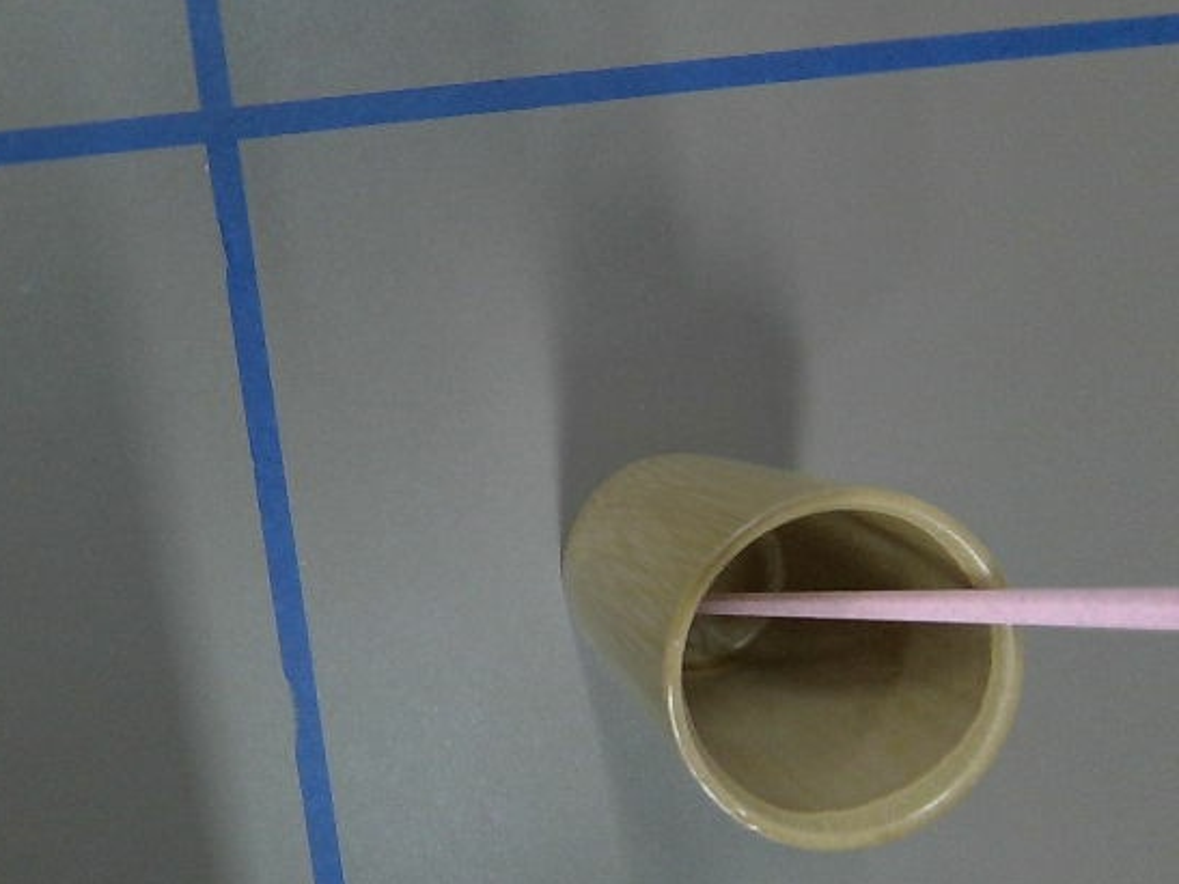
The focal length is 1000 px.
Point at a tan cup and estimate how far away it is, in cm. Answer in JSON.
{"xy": [830, 736], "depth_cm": 26.3}
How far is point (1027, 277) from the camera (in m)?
0.351
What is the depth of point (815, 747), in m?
0.261
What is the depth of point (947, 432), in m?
0.353
